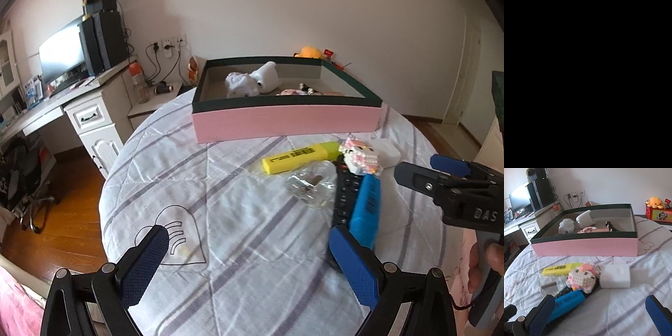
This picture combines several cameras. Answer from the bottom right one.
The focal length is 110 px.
the blue highlighter located at (x=568, y=303) camera range = 13.9 cm
the white box located at (x=616, y=276) ↔ the yellow highlighter located at (x=560, y=269) distance = 11.6 cm
camera range gap the yellow plush located at (x=655, y=202) over the white box located at (x=616, y=276) = 70.7 cm
depth order the yellow highlighter located at (x=560, y=269) vs point (x=552, y=214) - farther = point (x=552, y=214)
point (x=623, y=258) distance from viewpoint = 21.6 cm
point (x=516, y=302) camera range = 18.2 cm
camera-to-point (x=552, y=250) distance = 27.2 cm
